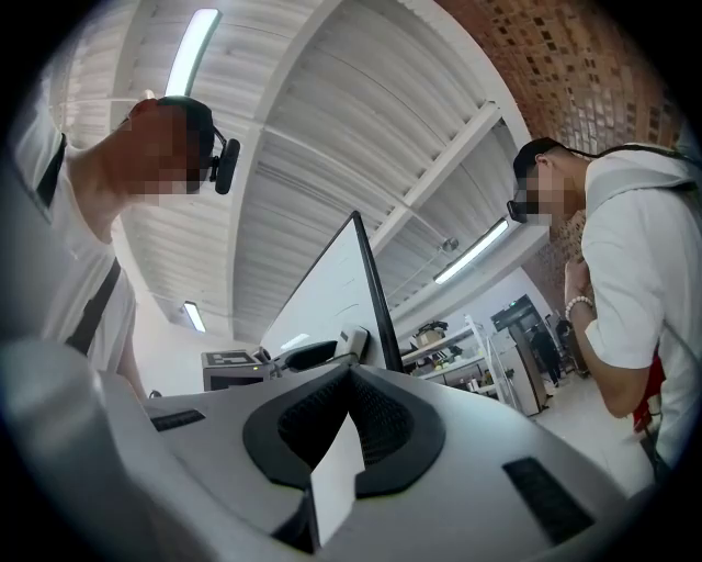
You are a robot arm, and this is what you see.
> Less than 4 m from the camera: is that where the spot at <473, 236> is?
Yes
> Check whether the spot at <412, 323> lies at a greater depth than the spot at <386, 170>.
Yes
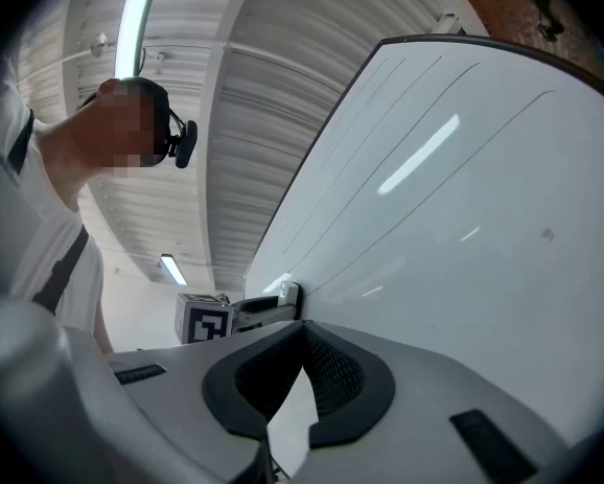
> Less than 0.1 m from the camera: is that where the spot at <432, 245> is?
No
> Check whether the spot at <293, 119> lies at a greater depth than the spot at <167, 287>.
No
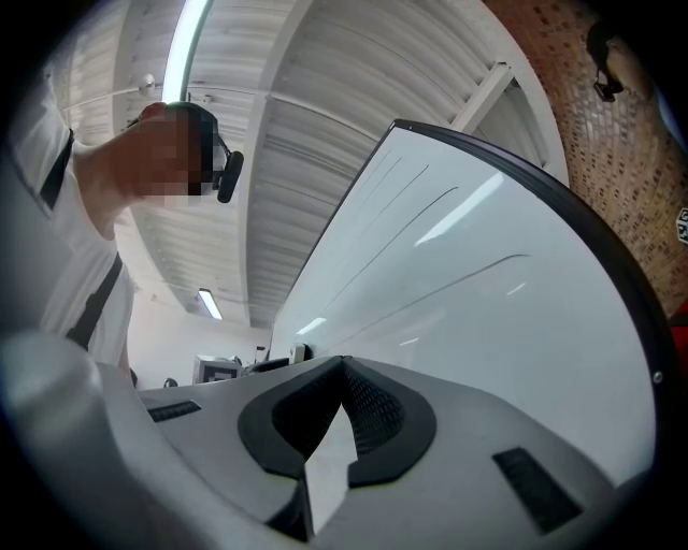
> Less than 0.77 m from the camera: is that where the spot at <360, 198> is?
Yes
> Check whether the spot at <221, 252> lies at a greater depth than the spot at <372, 289>.
Yes
